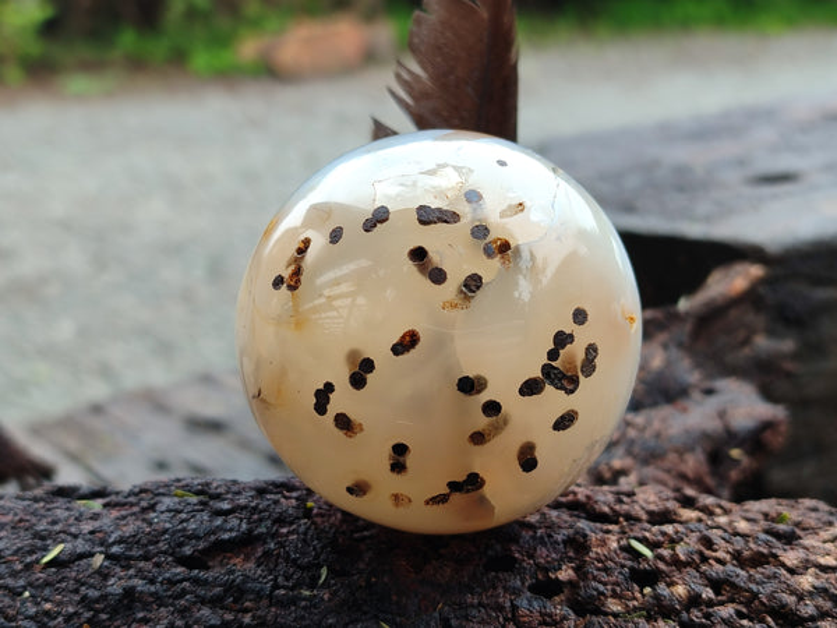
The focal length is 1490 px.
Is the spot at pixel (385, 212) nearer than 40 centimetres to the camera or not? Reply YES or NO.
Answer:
YES
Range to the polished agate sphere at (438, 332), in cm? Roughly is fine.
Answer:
I'd say 23 centimetres.
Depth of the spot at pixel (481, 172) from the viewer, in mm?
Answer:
It's 240 millimetres away.
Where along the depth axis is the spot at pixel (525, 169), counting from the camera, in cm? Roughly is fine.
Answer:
Its depth is about 24 centimetres.
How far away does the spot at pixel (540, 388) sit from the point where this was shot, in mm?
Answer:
Approximately 234 millimetres.
